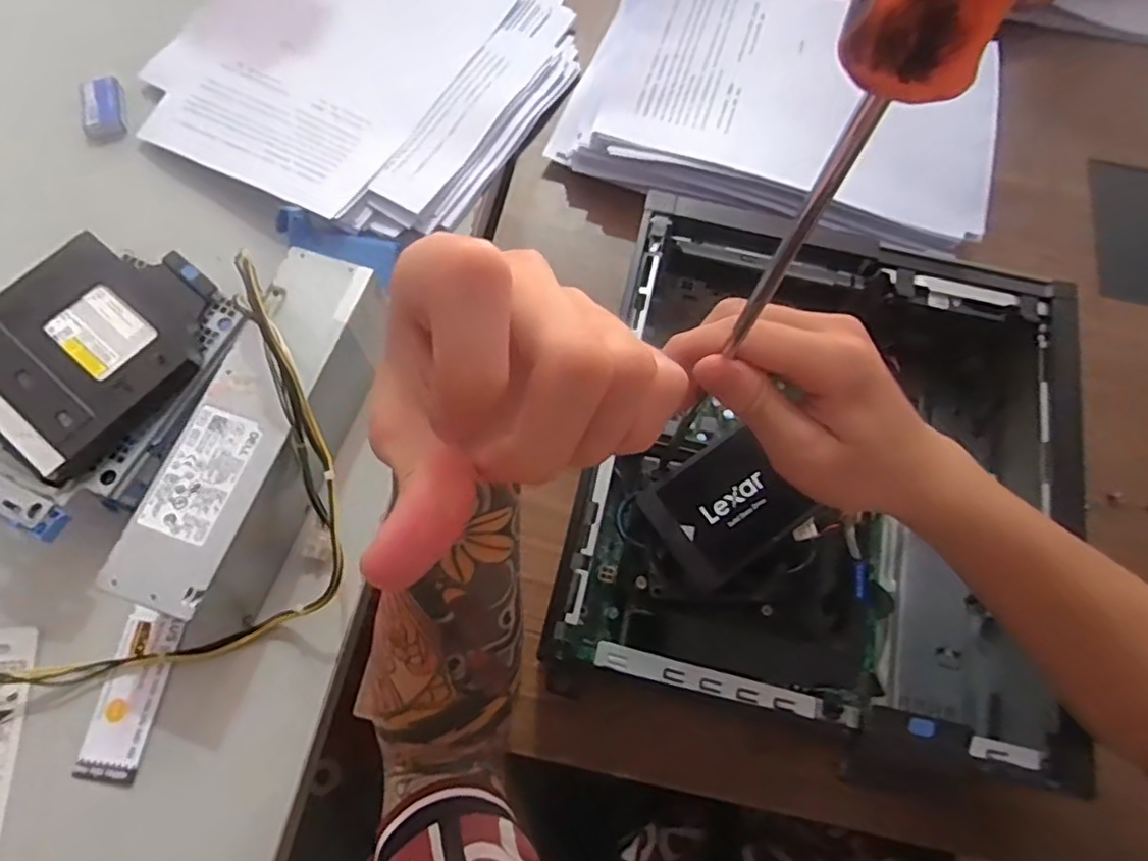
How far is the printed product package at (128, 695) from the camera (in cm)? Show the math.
Edge pixels: (159, 613), (101, 781)
Real size ~ 11.0 cm
Apparent size = sqrt((159 - 101)**2 + (781 - 613)**2) = 178 px
Focal length ~ 650 px
Distance = focal length * real size / apparent size = 650 * 11.0 / 178 = 40.2 cm
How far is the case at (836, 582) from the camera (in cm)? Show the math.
Edge pixels: (538, 649), (1096, 777)
Real size ~ 37.2 cm
Apparent size = sqrt((1096 - 538)**2 + (777 - 649)**2) = 572 px
Distance = focal length * real size / apparent size = 650 * 37.2 / 572 = 42.3 cm
